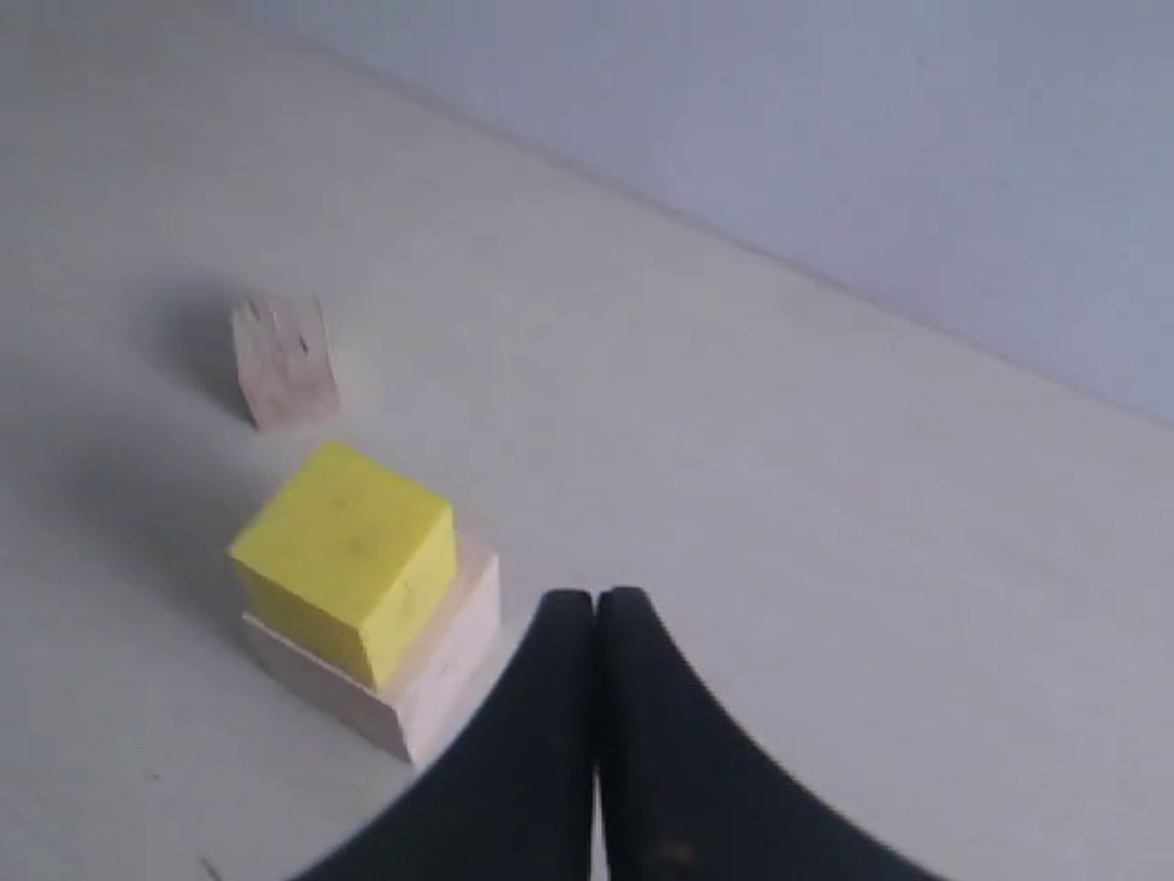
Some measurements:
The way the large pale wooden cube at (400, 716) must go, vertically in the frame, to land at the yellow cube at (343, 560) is up.
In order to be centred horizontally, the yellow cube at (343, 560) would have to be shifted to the right.
